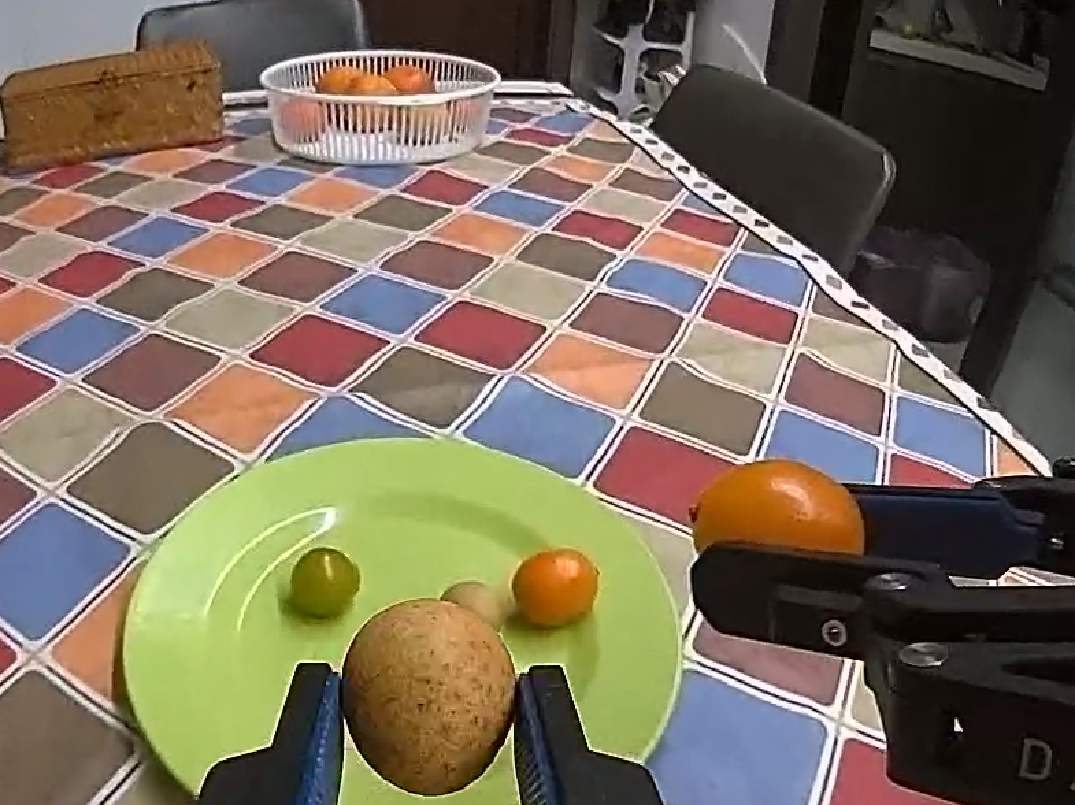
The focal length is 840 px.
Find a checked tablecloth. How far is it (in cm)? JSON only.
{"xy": [110, 341], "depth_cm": 53.2}
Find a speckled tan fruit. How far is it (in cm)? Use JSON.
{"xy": [432, 697], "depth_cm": 11.1}
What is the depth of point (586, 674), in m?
0.32
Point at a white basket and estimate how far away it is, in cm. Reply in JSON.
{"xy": [380, 129], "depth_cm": 81.9}
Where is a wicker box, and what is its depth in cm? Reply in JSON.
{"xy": [112, 104], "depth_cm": 82.5}
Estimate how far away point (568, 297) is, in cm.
59.4
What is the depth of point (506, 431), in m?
0.46
